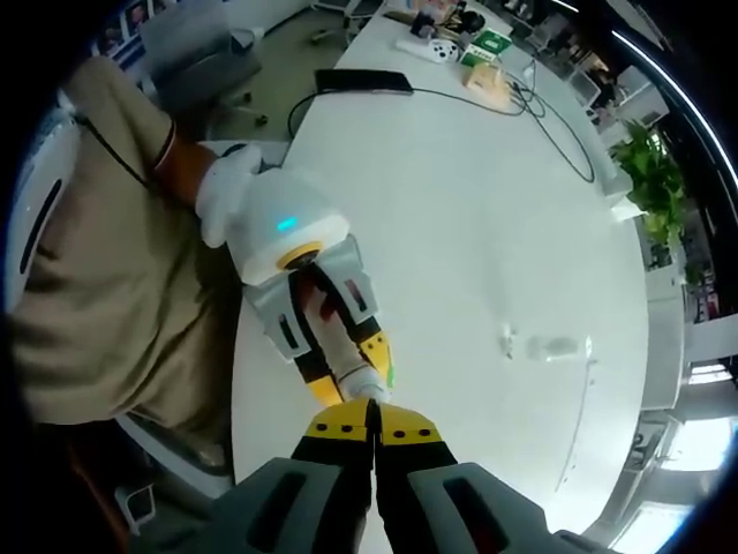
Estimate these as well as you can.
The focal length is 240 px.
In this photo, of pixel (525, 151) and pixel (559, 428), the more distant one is pixel (525, 151).
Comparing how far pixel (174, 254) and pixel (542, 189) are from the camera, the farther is pixel (542, 189).
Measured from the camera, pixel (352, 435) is eight centimetres away.
